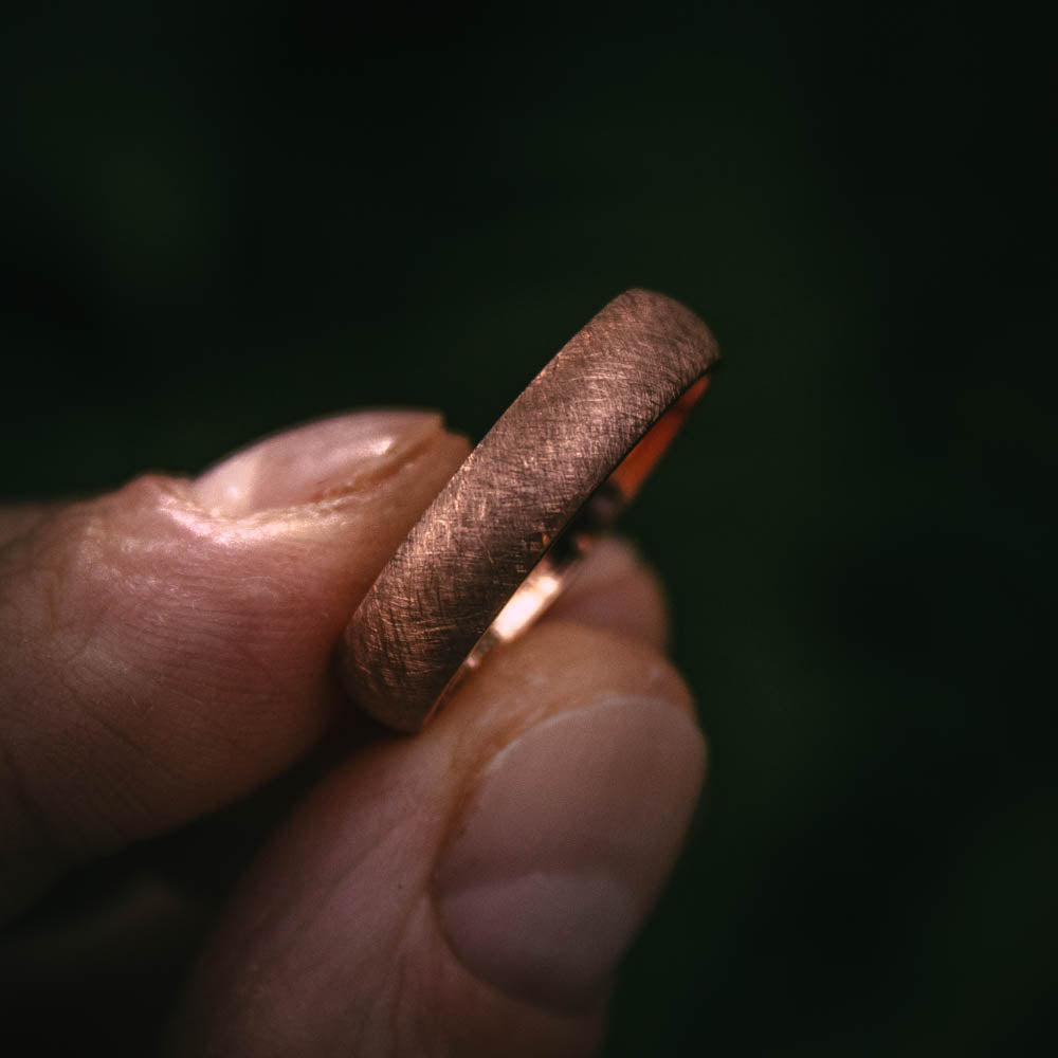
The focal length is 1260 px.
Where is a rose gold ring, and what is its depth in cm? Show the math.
Pixel: (527, 506)
Endpoints: (362, 706), (686, 309)
Apparent size = √((686 - 362)² + (706 - 309)²) = 512 px
Physical size ≈ 2.0 cm
Distance from the camera = focal length · physical size / apparent size = 1260 · 2.0 / 512 = 4.9 cm
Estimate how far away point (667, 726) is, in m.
0.06
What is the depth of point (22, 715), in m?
0.05
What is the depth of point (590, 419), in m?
0.05
